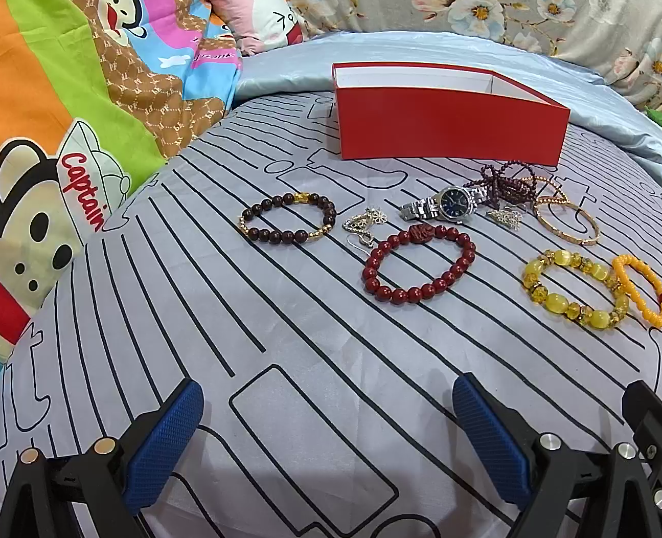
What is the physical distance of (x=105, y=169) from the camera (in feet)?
0.797

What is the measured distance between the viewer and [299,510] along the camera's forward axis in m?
0.089

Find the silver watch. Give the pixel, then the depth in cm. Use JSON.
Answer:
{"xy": [444, 204], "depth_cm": 19.7}

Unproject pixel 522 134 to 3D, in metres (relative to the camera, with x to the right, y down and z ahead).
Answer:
(0.181, -0.130, 0.239)

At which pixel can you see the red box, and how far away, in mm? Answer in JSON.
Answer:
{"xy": [447, 126], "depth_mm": 239}

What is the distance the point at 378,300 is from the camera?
0.157m

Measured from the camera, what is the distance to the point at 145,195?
10.30 inches

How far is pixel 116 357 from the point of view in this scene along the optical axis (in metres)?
0.139

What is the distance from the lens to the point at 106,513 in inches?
1.44

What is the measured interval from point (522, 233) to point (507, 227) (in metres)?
0.012

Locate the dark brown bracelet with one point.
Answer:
[289, 221]

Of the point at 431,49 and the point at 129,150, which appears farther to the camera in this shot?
the point at 431,49

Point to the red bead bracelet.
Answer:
[419,265]

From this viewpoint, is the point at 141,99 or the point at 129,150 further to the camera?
the point at 141,99

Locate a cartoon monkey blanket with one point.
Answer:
(19, 124)

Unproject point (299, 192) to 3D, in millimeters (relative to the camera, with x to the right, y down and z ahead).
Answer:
(-24, -58, 233)

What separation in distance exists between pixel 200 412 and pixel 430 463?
0.092 m

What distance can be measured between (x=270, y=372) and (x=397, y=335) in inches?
2.38

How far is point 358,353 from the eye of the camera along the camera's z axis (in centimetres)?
13.7

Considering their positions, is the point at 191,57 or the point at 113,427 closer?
the point at 113,427

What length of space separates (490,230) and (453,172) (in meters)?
0.076

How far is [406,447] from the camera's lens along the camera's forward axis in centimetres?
10.4
